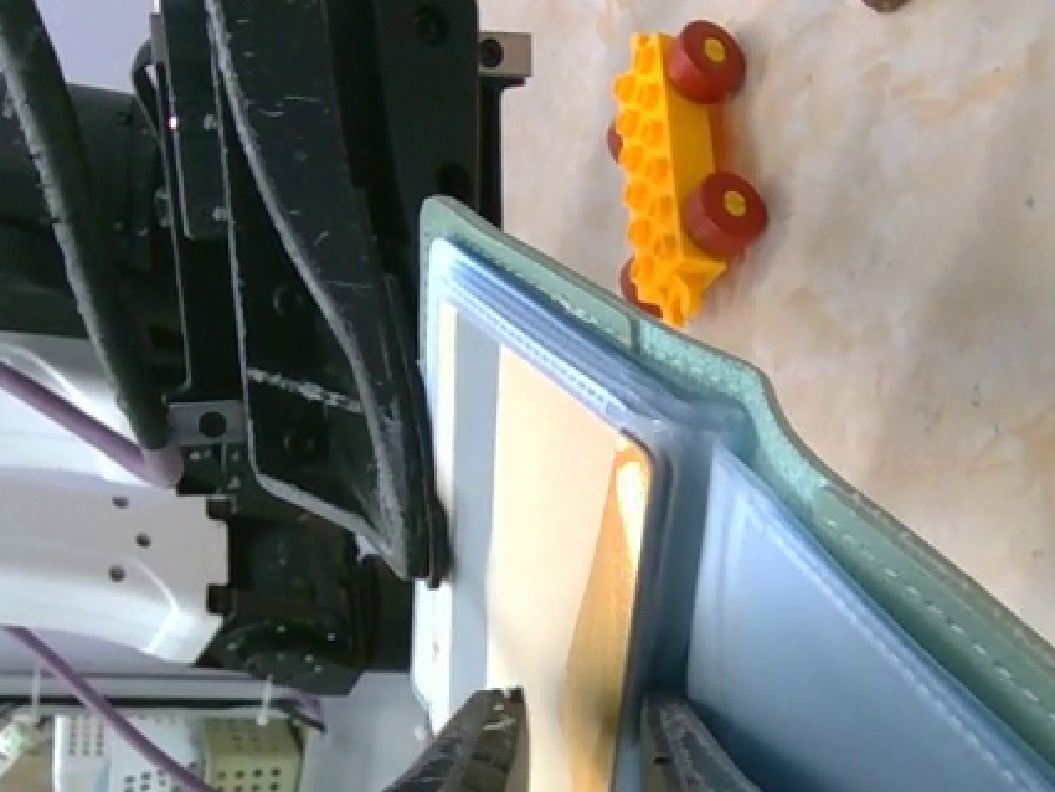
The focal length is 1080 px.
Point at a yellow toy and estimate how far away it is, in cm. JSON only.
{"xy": [693, 204], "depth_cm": 36.7}
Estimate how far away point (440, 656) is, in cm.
19.5
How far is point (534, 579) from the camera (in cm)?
15.4
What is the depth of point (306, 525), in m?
0.517
